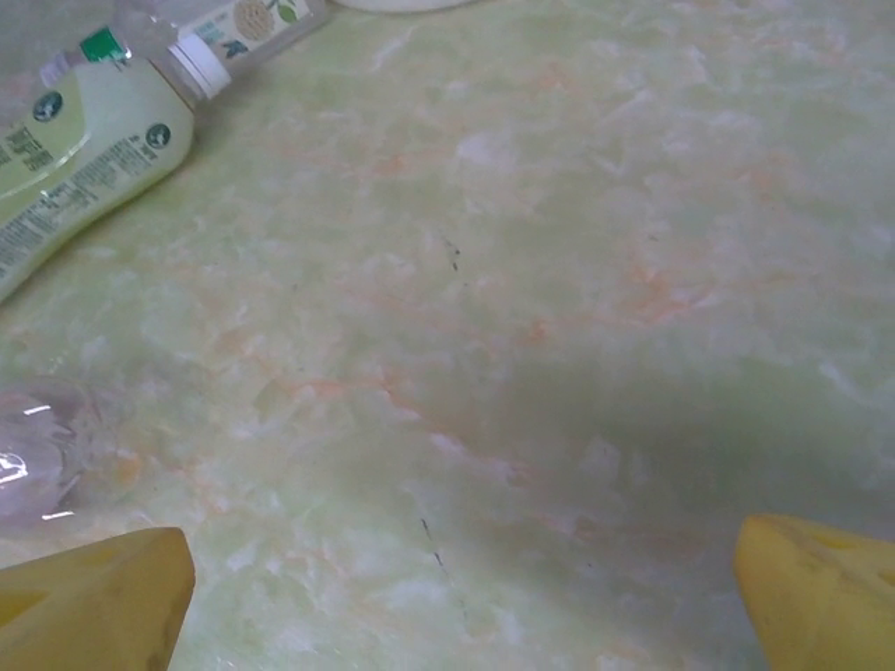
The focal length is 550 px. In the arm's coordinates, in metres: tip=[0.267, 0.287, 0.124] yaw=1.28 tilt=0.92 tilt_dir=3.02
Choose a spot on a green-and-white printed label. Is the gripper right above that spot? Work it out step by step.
Green-and-white printed label: pixel (109, 132)
Going straight down, the gripper lands at: (531, 579)
Error right in the image ≈ -0.183 m
Error up in the image ≈ 0.205 m
Image right, in the arm's axes = (cos(yaw), sin(yaw)) = (cos(1.28), sin(1.28)) = (0.287, 0.958)
Image up, in the arm's axes = (-sin(yaw), cos(yaw)) = (-0.958, 0.287)
Move = error right × image right + error up × image up = -0.183 × (0.287, 0.958) + 0.205 × (-0.958, 0.287) = (-0.249, -0.116) m
New position = tip + move = (0.267, 0.287) + (-0.249, -0.116) = (0.018, 0.171) m
Length of the move = √((-0.249)² + (-0.116)²) = 0.275 m
Lined up (within 0.02 m)? 0.275 ≥ 0.02, so no
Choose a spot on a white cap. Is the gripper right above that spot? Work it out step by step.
White cap: pixel (193, 55)
Going straight down, the gripper lands at: (531, 579)
Error right in the image ≈ -0.151 m
Error up in the image ≈ 0.256 m
Image right, in the arm's axes = (cos(yaw), sin(yaw)) = (cos(1.28), sin(1.28)) = (0.287, 0.958)
Image up, in the arm's axes = (-sin(yaw), cos(yaw)) = (-0.958, 0.287)
Move = error right × image right + error up × image up = -0.151 × (0.287, 0.958) + 0.256 × (-0.958, 0.287) = (-0.289, -0.071) m
New position = tip + move = (0.267, 0.287) + (-0.289, -0.071) = (-0.022, 0.216) m
Length of the move = √((-0.289)² + (-0.071)²) = 0.298 m
Lined up (within 0.02 m)? 0.298 ≥ 0.02, so no
